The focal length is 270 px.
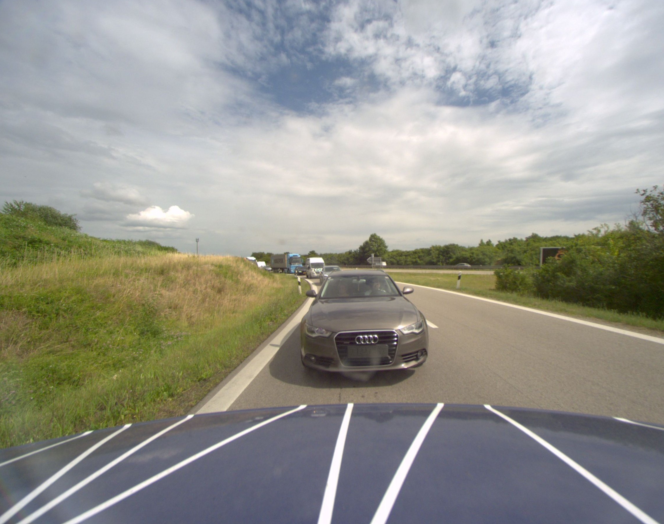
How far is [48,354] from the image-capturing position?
17.3ft

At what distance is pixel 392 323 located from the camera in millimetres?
3632

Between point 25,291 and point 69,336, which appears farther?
point 25,291

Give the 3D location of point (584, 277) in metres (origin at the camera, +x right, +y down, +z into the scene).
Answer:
(12.43, 0.75, 12.14)

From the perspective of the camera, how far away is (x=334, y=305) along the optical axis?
222 inches

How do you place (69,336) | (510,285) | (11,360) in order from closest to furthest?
(11,360)
(69,336)
(510,285)

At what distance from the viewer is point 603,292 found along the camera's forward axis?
10.2m

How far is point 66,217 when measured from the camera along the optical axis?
63688 millimetres

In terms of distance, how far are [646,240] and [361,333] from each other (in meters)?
12.3

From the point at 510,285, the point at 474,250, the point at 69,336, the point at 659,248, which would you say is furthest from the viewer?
the point at 474,250

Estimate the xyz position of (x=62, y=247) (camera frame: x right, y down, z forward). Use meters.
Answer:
(-14.14, -0.76, 15.22)

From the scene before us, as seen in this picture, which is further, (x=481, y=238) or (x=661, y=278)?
(x=481, y=238)

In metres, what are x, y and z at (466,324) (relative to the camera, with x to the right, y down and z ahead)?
(3.68, 1.69, 6.89)

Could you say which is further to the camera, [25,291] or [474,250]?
[474,250]

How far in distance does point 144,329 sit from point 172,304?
3801mm

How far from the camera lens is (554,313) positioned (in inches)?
301

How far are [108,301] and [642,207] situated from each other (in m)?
17.8

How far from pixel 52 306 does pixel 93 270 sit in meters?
5.55

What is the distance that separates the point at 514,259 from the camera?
187 ft

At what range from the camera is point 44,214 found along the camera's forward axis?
198 feet

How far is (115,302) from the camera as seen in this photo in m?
8.04

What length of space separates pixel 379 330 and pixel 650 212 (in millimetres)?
13321

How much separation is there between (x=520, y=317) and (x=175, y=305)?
11600 mm
